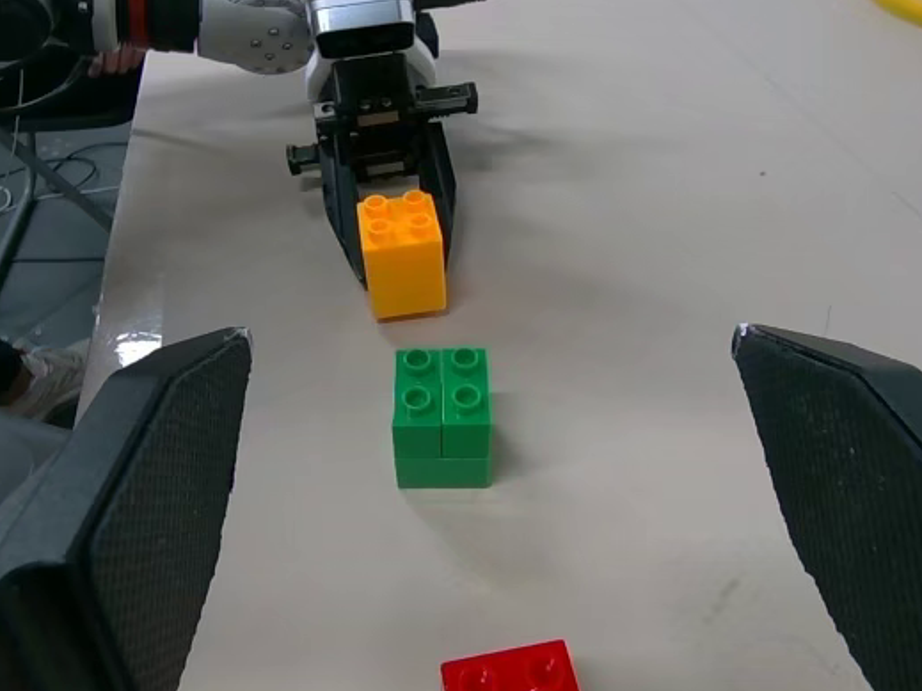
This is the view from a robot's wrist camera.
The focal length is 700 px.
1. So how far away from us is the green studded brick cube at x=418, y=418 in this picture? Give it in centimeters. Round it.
21cm
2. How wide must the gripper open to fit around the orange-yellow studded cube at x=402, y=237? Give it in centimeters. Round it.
3cm
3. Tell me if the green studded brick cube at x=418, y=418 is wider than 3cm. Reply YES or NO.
NO
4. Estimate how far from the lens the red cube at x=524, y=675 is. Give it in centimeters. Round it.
16cm
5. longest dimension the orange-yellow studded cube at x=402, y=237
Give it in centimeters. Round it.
5cm
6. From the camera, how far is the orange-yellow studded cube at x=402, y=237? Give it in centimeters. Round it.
27cm
